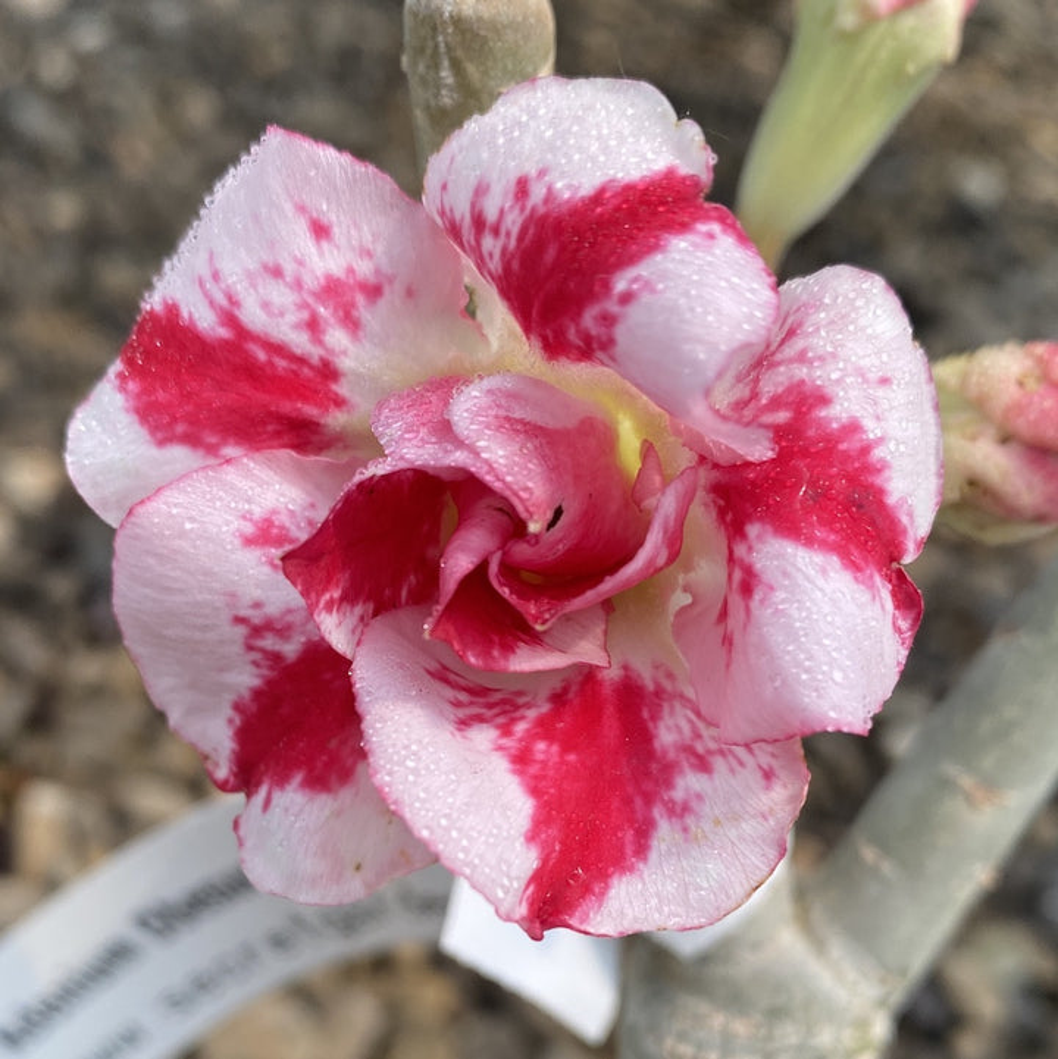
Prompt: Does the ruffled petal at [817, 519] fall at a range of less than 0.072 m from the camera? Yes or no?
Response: no

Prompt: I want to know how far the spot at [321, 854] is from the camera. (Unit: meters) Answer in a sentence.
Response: Seen from the camera, the spot at [321, 854] lies at a depth of 0.152 m.

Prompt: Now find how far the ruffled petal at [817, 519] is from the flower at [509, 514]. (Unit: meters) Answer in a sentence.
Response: Measured in 3D, the distance from the flower at [509, 514] to the ruffled petal at [817, 519] is 0.024 m.

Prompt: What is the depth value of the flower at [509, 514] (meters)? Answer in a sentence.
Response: The image puts the flower at [509, 514] at a depth of 0.147 m.

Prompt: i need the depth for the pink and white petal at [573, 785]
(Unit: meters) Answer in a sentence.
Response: From the lens, the pink and white petal at [573, 785] is about 0.145 m away.

